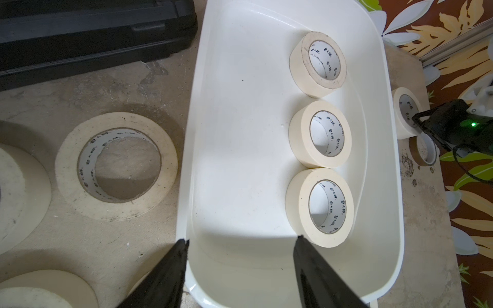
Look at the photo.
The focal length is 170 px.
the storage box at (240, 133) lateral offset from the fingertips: 0.7 cm left
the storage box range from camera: 28.8 cm
